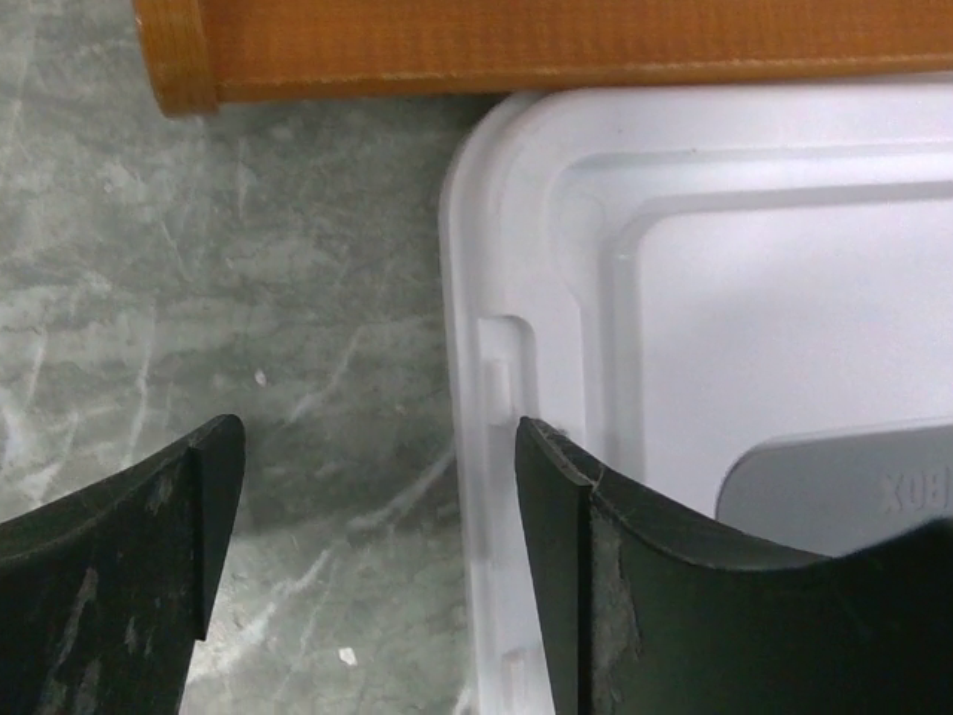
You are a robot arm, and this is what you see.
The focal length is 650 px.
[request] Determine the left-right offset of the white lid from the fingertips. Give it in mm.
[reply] Right by 86 millimeters.
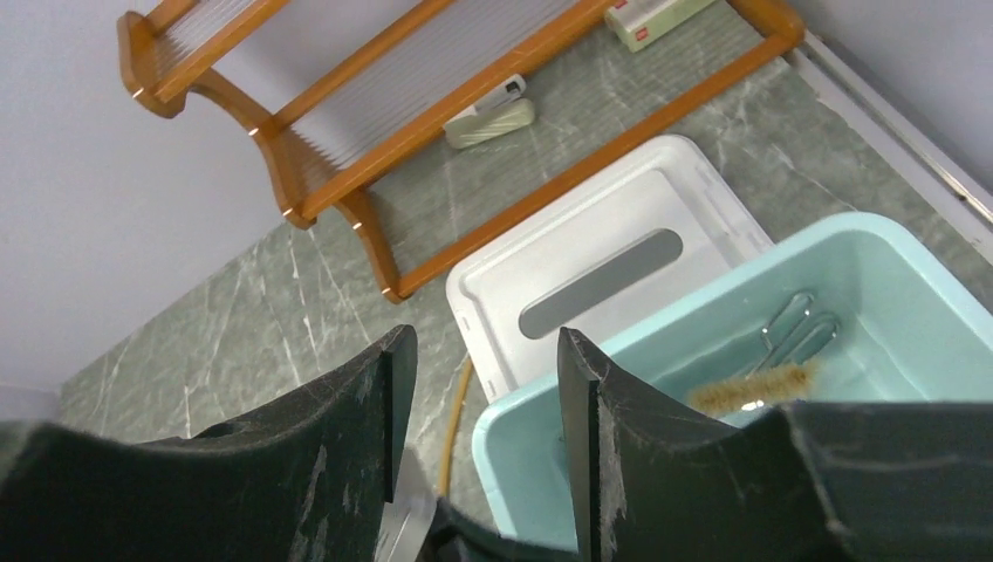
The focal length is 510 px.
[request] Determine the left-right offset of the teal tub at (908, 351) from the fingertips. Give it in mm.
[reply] Right by 268 millimeters.
